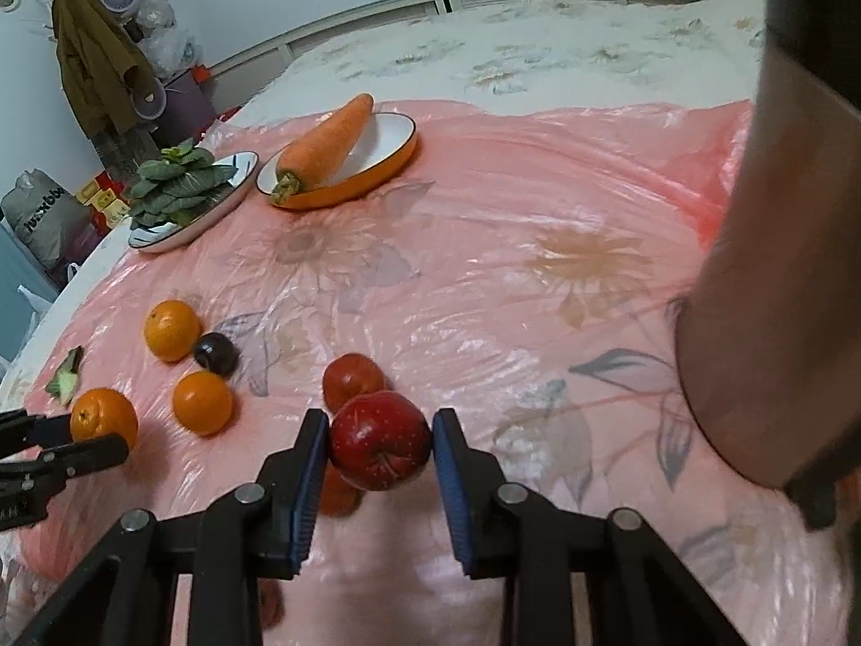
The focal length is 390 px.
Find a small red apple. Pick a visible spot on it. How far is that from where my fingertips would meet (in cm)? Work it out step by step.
Where the fingertips would meet: at (383, 426), depth ≈ 12.9 cm
Small red apple: at (380, 441), depth ≈ 10.5 cm
Ahead = object depth - fingertip depth = 10.5 - 12.9 = -2.4 cm
Right of the fingertips ≈ -0.1 cm
Down from the fingertips ≈ -0.2 cm
Total distance = √(ahead² + right² + down²) = √((-2.4)² + (-0.1)² + (-0.2)²) = 2.4 cm
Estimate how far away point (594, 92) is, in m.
0.338
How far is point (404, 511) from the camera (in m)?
0.146
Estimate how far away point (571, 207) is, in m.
0.228
